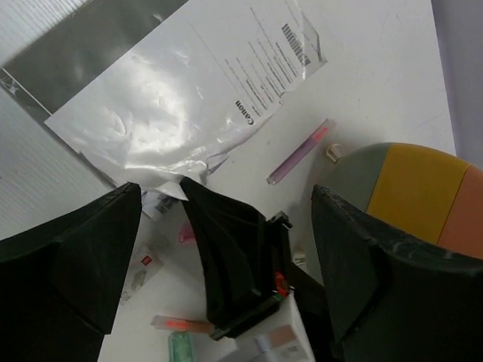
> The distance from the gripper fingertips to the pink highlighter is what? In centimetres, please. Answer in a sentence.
Measured at the fingertips, my distance to the pink highlighter is 33.0 centimeters.
